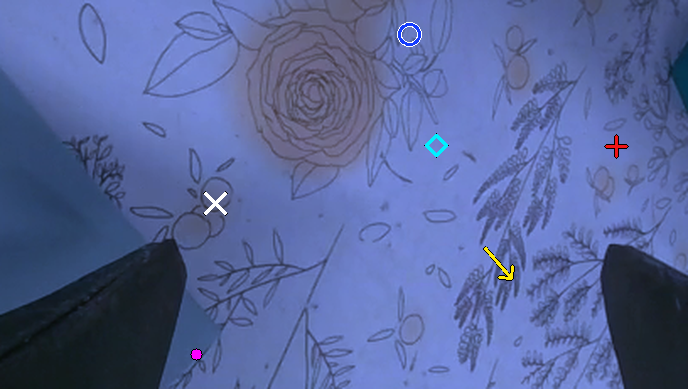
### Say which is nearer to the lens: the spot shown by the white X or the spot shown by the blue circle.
the spot shown by the white X

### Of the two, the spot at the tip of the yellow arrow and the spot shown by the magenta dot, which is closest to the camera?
the spot shown by the magenta dot

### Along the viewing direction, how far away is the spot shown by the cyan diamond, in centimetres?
21.6 cm

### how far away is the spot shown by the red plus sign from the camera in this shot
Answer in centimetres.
26.6 cm

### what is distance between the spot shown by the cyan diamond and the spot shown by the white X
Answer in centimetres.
7.2 cm

